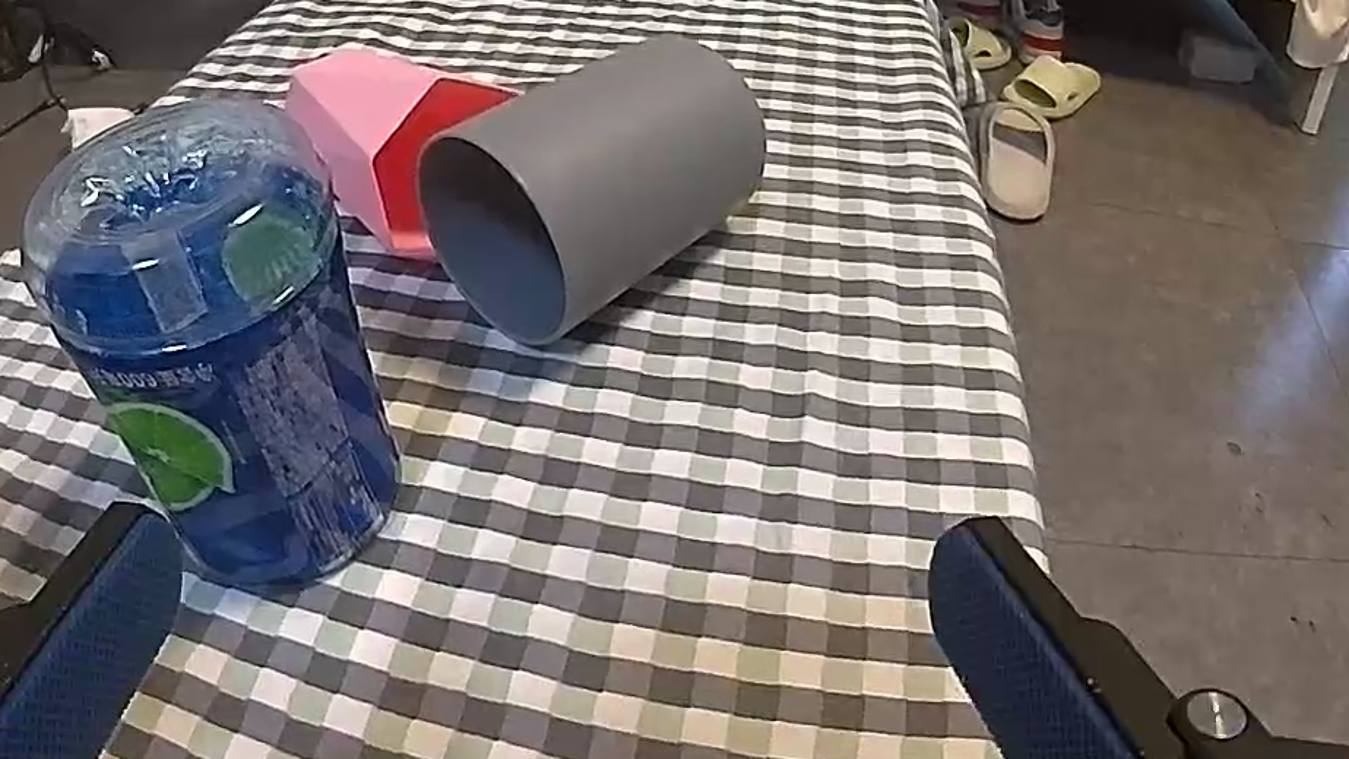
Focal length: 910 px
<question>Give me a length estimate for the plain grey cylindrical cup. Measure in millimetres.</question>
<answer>116 mm</answer>
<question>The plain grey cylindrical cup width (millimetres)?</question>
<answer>65 mm</answer>
